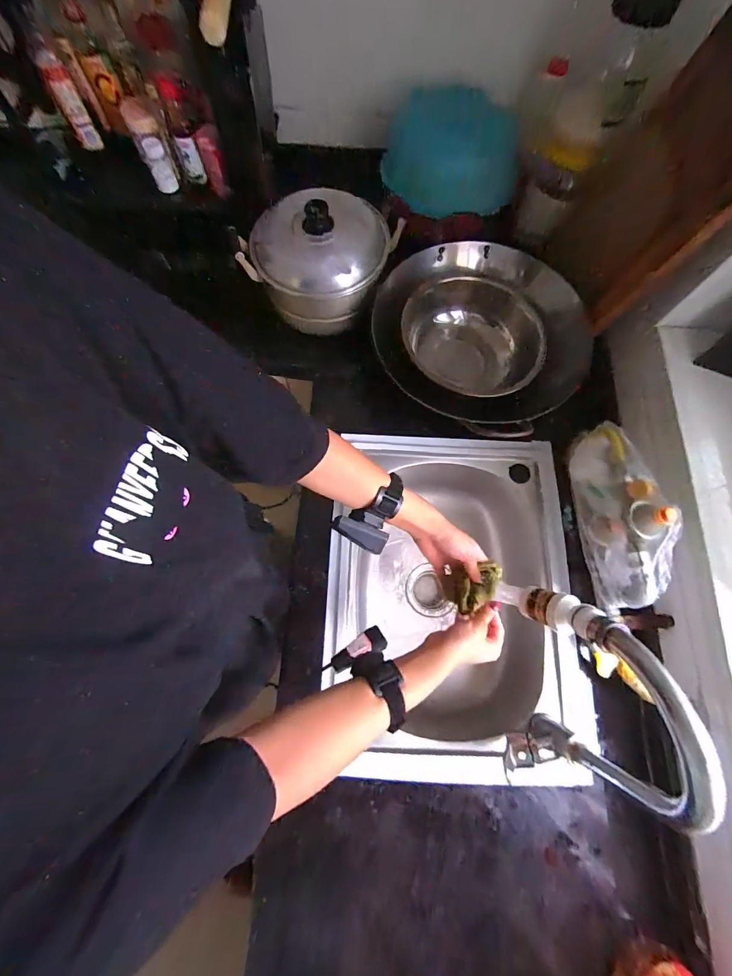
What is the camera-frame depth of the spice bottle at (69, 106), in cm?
69.1
